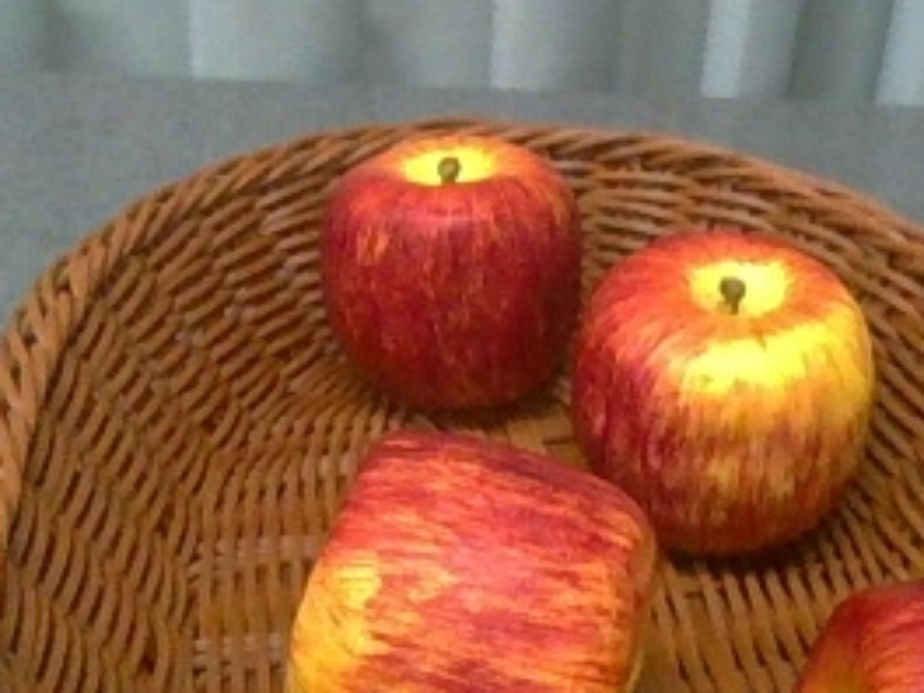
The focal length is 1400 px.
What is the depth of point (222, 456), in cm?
36.7
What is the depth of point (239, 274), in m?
0.39
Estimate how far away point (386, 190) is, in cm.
35.2
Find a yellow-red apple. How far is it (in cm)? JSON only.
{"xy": [726, 372], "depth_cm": 29.8}
